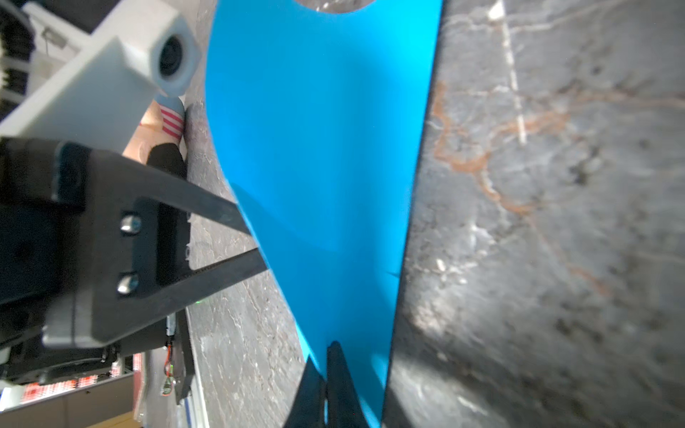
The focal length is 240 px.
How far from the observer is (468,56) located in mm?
70

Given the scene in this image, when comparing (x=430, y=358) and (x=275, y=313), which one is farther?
(x=275, y=313)

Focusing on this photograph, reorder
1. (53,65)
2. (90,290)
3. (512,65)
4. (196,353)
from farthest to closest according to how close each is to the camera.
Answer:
(196,353), (53,65), (90,290), (512,65)

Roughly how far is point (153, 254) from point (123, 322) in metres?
0.026

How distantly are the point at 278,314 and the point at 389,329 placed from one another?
0.081 m

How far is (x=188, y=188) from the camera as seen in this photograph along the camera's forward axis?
0.336 ft

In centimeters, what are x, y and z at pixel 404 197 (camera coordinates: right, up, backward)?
(2.6, 0.6, -8.1)

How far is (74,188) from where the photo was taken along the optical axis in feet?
0.267

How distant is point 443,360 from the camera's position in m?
0.072

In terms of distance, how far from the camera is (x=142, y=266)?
0.322 ft

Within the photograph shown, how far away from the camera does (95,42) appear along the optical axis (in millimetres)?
95

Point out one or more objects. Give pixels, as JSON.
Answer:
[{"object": "paper", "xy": [322, 129]}]

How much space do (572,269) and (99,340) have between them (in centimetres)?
14.0

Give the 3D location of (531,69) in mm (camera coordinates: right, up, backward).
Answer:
(50, 34, -59)

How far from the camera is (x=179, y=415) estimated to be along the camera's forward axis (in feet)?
1.023

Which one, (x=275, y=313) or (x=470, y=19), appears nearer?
(x=470, y=19)

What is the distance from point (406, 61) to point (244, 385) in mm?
210

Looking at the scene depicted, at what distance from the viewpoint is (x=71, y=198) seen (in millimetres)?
81
